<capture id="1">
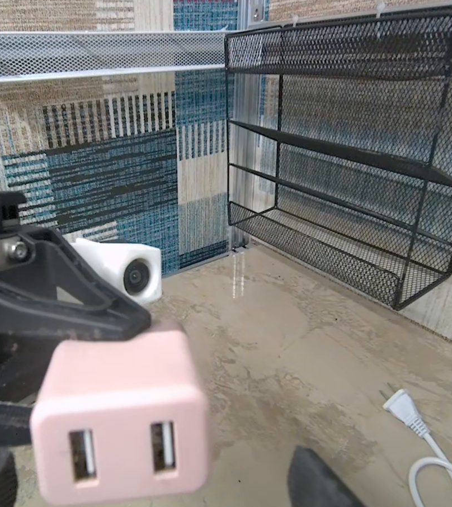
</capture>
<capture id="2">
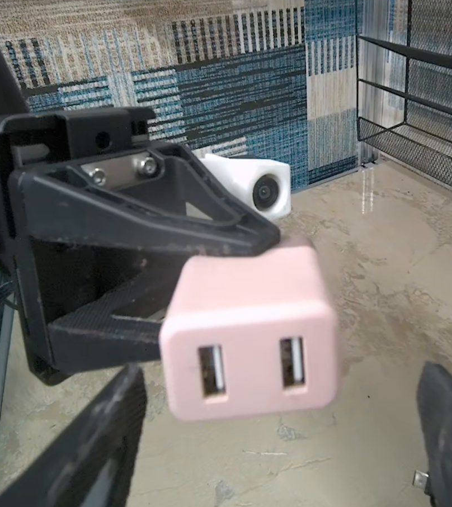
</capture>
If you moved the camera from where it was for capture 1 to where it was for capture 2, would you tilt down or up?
down
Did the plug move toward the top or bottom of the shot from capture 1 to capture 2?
top
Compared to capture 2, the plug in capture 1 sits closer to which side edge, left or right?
left
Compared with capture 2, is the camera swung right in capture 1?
yes
